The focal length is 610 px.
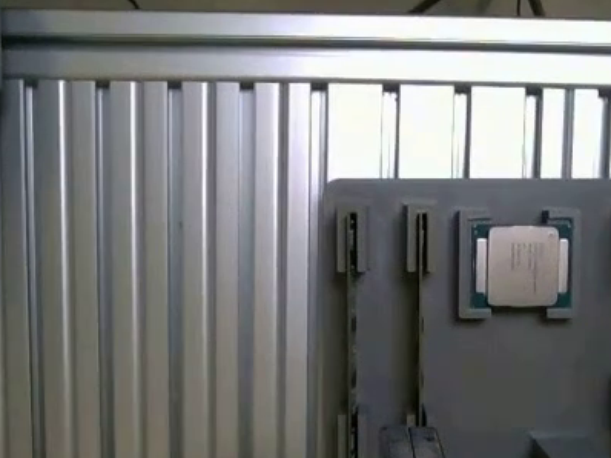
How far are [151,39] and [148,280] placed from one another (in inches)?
5.24

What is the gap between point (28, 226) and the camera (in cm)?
35.6

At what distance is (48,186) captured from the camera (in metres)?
0.356

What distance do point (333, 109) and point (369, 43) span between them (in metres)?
0.041

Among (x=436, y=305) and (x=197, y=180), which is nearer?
(x=436, y=305)

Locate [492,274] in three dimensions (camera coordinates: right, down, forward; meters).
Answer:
(0.098, 0.024, 0.311)

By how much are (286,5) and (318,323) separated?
3.061ft

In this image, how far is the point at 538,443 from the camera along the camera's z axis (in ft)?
1.019

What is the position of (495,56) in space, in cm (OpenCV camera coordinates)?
(10.5, -9.5, 33.5)

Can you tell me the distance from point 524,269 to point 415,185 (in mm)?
74

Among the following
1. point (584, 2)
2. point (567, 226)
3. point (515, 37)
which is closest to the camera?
point (567, 226)

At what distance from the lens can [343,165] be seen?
1.120 feet

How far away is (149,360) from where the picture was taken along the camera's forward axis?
34.7 cm

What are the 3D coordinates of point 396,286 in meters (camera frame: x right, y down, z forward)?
(0.050, 0.032, 0.329)

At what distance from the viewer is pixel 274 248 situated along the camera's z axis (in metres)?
0.343

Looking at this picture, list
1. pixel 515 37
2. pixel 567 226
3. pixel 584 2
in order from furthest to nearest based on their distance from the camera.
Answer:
pixel 584 2, pixel 515 37, pixel 567 226

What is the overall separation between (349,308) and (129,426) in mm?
144

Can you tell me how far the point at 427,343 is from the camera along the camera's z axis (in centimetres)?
32.5

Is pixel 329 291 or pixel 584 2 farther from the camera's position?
pixel 584 2

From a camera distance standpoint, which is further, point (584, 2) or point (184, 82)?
point (584, 2)

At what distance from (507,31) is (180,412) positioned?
11.04 inches

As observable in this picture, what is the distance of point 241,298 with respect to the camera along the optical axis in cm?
34.4

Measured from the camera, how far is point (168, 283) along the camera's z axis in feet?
1.142
